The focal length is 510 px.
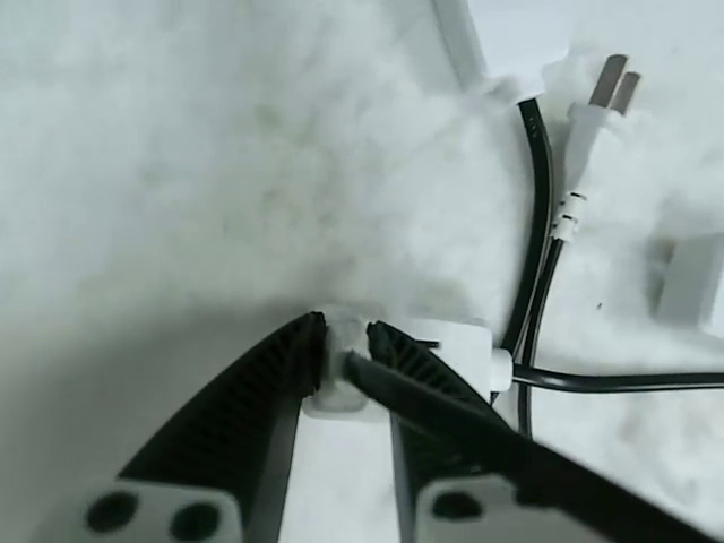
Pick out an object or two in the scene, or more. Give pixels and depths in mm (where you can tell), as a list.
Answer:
- white block (430, 341)
- plug (594, 108): 139 mm

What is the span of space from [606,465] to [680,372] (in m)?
0.036

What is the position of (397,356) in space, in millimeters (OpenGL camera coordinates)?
(6, -19, -116)

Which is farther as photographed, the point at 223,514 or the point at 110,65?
the point at 110,65

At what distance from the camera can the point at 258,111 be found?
0.146 meters

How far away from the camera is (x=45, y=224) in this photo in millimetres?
138

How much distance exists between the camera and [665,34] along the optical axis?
6.36 inches

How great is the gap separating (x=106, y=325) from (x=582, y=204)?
138 millimetres

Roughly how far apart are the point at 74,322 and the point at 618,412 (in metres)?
0.156

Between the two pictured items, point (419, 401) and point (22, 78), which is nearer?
point (419, 401)

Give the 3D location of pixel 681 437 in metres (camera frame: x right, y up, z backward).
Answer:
(0.093, -0.050, -0.154)

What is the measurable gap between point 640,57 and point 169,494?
6.84 inches

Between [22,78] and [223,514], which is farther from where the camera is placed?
[22,78]

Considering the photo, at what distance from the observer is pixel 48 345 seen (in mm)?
136

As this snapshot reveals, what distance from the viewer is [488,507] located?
0.238 feet

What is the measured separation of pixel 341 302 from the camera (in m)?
0.145

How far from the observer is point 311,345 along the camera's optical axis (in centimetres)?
12.4

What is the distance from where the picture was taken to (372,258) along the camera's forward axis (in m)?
0.147
